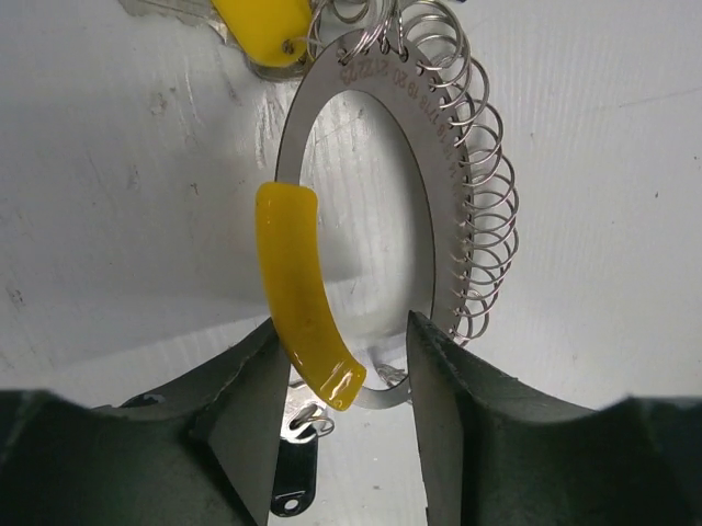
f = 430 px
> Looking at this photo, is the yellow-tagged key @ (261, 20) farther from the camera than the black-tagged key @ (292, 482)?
no
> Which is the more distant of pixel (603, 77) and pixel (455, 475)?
pixel (603, 77)
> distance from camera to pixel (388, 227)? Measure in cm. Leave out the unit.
16.1
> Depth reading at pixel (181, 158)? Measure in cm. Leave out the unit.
12.4
